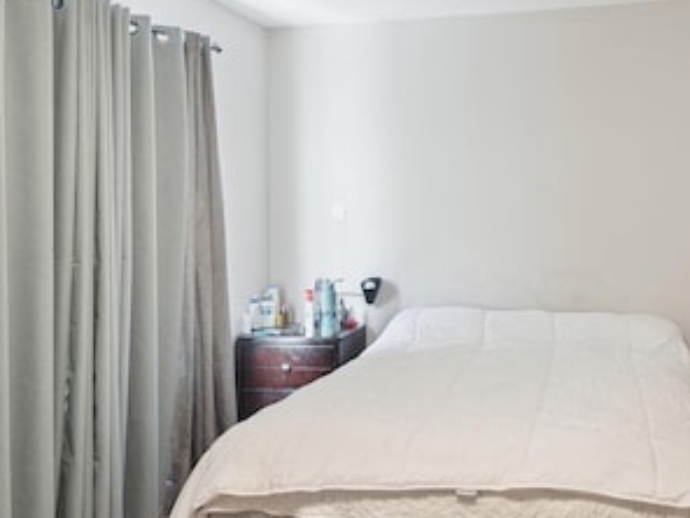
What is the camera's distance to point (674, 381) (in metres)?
2.59

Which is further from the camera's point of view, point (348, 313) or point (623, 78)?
point (348, 313)

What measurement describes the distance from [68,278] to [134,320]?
1.50 feet

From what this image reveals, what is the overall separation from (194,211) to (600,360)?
2.09 meters

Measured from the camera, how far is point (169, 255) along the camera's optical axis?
3.33 metres

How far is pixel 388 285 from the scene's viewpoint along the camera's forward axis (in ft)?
13.7

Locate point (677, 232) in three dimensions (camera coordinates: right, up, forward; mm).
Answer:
(1857, 143, 3485)

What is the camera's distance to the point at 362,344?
4.12m

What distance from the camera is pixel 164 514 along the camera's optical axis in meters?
3.44

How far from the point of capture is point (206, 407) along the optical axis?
3.58 metres

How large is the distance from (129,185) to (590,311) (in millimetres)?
2482

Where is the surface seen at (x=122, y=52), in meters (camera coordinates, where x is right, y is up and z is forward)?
(-0.89, 0.86, 2.87)

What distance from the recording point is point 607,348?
3.14 metres

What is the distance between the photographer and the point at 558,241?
375 cm

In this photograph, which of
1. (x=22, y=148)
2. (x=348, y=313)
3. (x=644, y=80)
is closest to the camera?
(x=22, y=148)

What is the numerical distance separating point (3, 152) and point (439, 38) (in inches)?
96.8

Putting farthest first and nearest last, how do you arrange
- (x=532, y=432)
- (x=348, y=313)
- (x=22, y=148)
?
1. (x=348, y=313)
2. (x=22, y=148)
3. (x=532, y=432)

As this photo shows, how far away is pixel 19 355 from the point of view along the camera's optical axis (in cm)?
257

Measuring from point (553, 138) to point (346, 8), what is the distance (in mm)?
1428

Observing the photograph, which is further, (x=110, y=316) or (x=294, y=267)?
(x=294, y=267)

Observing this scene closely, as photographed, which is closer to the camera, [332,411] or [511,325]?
[332,411]

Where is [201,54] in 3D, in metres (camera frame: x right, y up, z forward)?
(-0.70, 1.04, 3.46)

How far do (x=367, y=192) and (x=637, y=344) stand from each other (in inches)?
72.9
